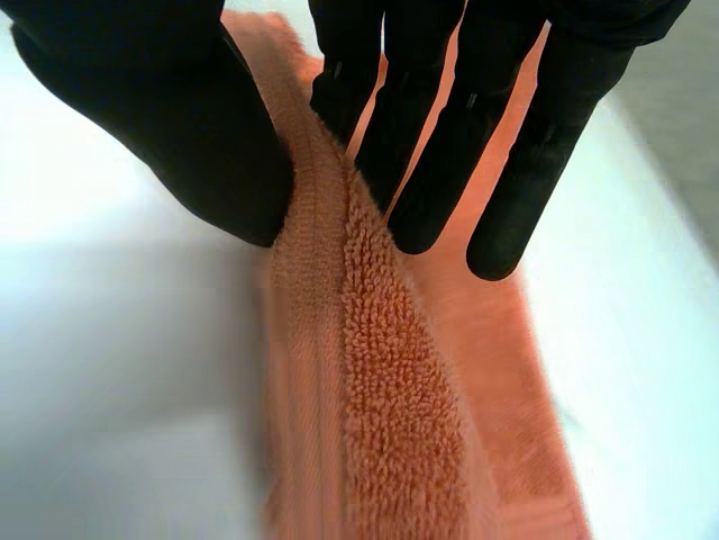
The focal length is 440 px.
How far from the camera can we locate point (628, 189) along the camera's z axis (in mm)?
511

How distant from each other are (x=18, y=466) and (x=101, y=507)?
0.027 m

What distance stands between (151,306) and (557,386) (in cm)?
23.2

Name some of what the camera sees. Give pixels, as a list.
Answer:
- towel [393,406]

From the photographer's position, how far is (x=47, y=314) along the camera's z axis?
15.0 cm

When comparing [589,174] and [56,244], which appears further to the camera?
[589,174]

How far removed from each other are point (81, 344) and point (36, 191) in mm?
62

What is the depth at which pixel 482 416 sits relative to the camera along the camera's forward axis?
0.675 ft

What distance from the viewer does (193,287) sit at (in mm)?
174

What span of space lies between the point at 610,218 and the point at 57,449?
1.528 ft

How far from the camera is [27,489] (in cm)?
13.1

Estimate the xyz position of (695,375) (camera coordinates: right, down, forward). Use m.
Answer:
(0.299, 0.096, 0.386)

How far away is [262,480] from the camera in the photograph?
158mm

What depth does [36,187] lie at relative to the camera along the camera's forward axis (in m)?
0.165

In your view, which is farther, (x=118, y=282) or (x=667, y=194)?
(x=667, y=194)

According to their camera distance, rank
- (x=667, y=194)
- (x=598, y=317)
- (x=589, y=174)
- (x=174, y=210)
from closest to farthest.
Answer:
(x=174, y=210) < (x=598, y=317) < (x=589, y=174) < (x=667, y=194)

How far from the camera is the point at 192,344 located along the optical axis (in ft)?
0.542

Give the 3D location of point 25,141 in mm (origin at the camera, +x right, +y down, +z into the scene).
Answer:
(-128, -48, 170)
